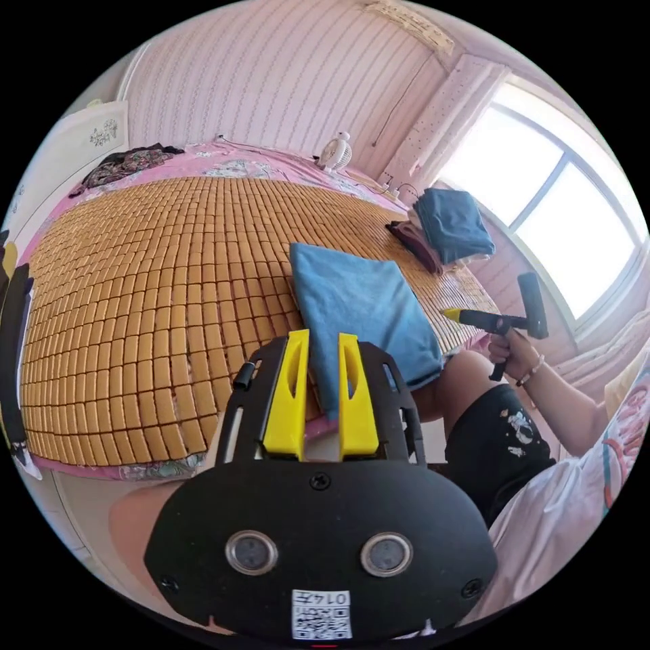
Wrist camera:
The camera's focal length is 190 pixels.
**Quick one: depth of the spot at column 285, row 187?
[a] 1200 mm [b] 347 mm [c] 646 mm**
c

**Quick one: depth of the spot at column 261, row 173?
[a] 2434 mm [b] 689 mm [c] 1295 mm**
b

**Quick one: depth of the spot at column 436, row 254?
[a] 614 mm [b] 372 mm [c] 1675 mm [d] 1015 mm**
a

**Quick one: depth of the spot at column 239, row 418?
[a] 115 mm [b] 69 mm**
b

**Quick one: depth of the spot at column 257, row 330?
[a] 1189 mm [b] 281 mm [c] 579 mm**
b

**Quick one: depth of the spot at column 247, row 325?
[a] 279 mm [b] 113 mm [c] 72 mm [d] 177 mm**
a

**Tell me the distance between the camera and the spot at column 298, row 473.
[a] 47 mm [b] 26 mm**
a

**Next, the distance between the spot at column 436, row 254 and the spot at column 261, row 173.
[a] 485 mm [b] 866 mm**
b

